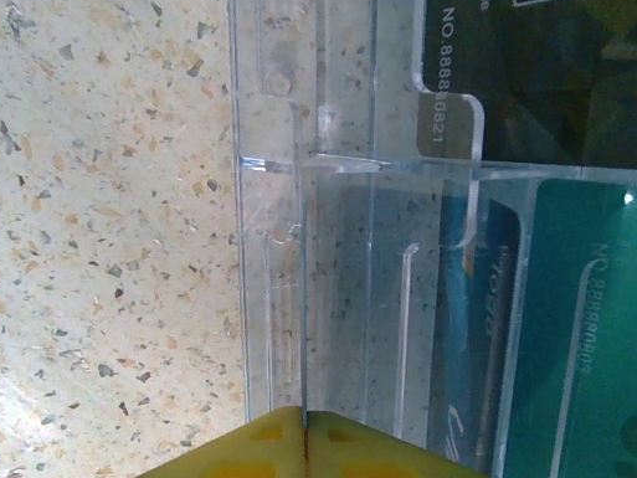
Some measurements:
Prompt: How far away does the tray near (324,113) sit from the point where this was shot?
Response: Depth: 0.127m.

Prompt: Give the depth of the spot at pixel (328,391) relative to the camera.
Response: It's about 0.146m away.

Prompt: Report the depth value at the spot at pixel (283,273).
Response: I'd estimate 0.133m.

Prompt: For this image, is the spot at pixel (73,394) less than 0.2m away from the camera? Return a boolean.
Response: True

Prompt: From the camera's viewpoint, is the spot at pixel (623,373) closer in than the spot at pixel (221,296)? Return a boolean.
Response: True

